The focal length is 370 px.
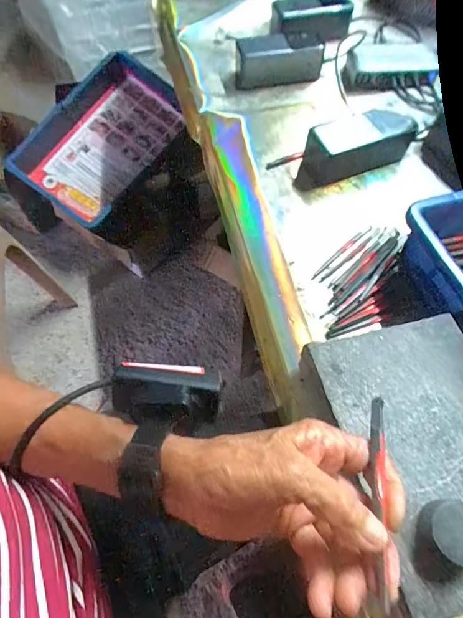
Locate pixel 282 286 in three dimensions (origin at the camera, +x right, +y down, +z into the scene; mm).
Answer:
(56, -25, 411)

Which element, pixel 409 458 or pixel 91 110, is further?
pixel 91 110

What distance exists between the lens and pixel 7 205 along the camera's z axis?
0.959 metres

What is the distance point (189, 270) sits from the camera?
3.326 ft

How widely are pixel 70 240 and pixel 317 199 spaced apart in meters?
0.775

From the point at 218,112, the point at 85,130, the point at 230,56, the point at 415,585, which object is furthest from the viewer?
the point at 85,130

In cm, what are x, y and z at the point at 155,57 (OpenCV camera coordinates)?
(-26.2, -87.1, 129.1)

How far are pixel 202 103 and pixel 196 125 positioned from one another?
0.031m

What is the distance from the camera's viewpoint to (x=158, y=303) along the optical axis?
40.00 inches

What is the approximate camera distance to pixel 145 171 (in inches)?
35.44

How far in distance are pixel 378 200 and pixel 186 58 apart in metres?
0.406

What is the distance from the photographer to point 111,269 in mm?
1013

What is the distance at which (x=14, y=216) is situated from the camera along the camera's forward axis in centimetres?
98.9

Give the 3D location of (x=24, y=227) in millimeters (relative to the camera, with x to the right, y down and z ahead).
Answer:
(-561, -222, 1009)

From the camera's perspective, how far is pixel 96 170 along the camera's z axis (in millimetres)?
966

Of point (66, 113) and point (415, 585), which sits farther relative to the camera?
point (66, 113)

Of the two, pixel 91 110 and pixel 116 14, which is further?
pixel 116 14

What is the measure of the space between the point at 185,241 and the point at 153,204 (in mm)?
125

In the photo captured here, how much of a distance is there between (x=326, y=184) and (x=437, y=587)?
40.2 cm

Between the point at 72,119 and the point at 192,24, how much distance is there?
506 millimetres

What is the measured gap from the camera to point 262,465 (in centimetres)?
18.2

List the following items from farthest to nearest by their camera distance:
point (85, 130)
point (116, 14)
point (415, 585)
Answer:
point (116, 14) > point (85, 130) > point (415, 585)

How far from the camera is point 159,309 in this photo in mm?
1010
